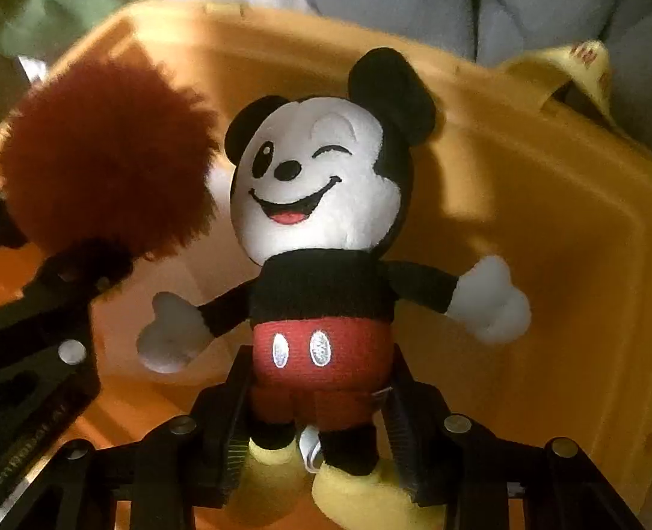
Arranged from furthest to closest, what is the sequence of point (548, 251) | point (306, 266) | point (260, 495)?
point (548, 251)
point (306, 266)
point (260, 495)

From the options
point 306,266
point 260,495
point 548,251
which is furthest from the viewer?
point 548,251

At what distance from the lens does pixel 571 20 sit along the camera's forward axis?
0.276 ft

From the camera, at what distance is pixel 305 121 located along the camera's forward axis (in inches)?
4.18

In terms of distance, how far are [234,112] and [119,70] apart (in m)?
0.099

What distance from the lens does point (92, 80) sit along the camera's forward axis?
0.085 metres

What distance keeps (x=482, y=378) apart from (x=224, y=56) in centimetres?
21.5

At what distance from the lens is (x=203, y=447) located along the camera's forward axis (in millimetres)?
71

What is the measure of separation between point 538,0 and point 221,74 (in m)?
0.144

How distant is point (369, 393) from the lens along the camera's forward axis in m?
0.092

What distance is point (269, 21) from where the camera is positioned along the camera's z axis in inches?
5.06

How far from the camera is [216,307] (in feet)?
0.387

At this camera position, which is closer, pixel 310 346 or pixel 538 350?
pixel 310 346

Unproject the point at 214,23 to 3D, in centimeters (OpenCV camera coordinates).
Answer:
(-5.0, -10.9, 13.6)

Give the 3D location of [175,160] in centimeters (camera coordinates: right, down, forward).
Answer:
(-4.2, -2.9, 9.4)

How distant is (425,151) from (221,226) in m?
0.147

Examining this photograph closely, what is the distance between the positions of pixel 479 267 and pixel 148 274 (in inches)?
8.12

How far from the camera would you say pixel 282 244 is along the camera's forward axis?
10.7 centimetres

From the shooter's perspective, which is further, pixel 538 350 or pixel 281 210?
pixel 538 350

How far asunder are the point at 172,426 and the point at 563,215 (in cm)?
15.1

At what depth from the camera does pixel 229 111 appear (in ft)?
0.604

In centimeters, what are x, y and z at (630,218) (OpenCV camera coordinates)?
(11.3, -1.6, 10.2)
